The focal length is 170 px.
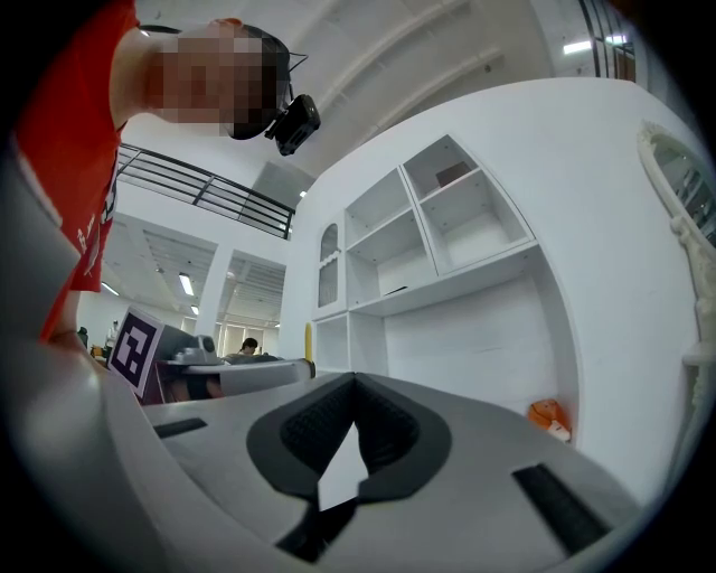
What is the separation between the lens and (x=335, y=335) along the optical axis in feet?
3.017

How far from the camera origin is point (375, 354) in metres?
0.729

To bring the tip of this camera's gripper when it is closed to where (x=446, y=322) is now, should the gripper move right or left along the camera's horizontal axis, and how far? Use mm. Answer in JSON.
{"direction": "right", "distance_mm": 348}

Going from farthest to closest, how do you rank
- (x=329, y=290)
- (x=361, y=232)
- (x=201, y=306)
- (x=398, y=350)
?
(x=201, y=306) > (x=361, y=232) > (x=329, y=290) > (x=398, y=350)

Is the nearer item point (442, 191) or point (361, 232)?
point (442, 191)

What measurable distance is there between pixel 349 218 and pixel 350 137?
4.155m

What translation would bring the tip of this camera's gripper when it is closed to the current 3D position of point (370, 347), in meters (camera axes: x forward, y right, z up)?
(0.617, 0.059, -0.226)

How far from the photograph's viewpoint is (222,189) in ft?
6.584

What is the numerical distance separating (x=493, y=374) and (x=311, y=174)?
15.251ft

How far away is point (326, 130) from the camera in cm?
320.2

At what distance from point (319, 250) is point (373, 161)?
3.365ft

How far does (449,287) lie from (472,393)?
38.6 cm

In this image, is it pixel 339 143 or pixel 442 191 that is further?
pixel 339 143

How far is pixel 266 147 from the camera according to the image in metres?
2.790

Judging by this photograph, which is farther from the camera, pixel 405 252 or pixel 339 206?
pixel 339 206

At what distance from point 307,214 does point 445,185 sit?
2.105 metres

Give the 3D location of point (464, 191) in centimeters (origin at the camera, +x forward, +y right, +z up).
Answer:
(50.8, 38.2, 33.6)

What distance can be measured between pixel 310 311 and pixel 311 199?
1.762 metres

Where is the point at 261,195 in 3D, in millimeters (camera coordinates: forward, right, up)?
(2505, -1710, 1565)

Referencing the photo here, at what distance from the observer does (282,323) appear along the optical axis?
188.6 cm

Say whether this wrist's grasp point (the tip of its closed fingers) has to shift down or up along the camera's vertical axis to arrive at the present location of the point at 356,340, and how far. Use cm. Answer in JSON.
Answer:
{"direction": "down", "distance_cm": 17.9}

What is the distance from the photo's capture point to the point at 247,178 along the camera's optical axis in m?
2.571

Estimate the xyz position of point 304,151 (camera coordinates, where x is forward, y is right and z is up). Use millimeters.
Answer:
(3404, -1332, 3267)

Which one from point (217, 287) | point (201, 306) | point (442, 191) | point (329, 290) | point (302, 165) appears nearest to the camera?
point (442, 191)

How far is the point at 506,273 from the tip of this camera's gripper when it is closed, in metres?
0.565

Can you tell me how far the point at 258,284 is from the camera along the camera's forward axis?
2806 mm

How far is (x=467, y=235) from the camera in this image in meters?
0.636
